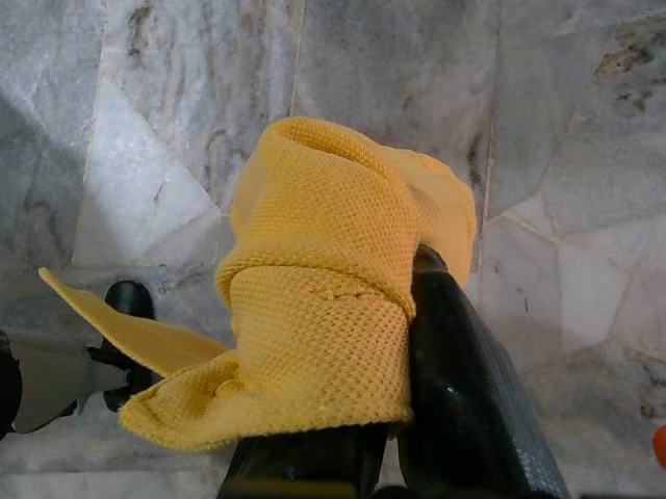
how about the spot at (169, 115), is it farther than 1000 mm from the camera
No
Distance of the spot at (175, 284) from camera < 500 mm?
No
What's the straight distance from the spot at (228, 176) over to the spot at (169, 115)? No need to be exact. Use a full sentence.
distance from the spot at (228, 176) to the spot at (169, 115) is roughly 140 mm
What depth does the camera see the spot at (586, 365) at? No need to be exact. Use a full sentence.
From the lens, the spot at (586, 365) is about 686 mm away.
Let me know the depth of the spot at (347, 112). No need to be exact. Use a full sentence.
The distance between the lens and the spot at (347, 112) is 681 mm.
is the camera less than 300 mm away from the spot at (228, 176)
No
Quick one: depth of the spot at (459, 87)? No need to be exact. Use a full sentence.
The camera sees the spot at (459, 87) at a depth of 687 mm.
